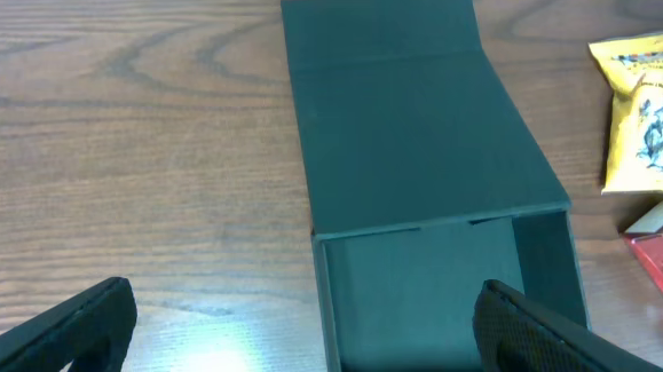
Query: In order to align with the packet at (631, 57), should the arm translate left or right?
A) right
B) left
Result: A)
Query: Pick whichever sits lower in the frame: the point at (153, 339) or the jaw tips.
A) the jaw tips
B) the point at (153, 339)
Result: B)
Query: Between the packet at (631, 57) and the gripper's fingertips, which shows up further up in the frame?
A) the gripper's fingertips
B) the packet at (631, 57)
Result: B)
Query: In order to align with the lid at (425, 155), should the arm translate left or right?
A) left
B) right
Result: B)
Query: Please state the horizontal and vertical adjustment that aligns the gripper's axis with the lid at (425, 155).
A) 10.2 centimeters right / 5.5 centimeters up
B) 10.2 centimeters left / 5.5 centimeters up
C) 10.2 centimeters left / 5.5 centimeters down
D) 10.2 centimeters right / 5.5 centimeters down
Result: D)
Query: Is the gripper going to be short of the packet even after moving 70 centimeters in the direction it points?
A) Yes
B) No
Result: B)
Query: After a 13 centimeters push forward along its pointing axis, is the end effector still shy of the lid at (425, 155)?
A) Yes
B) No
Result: A)
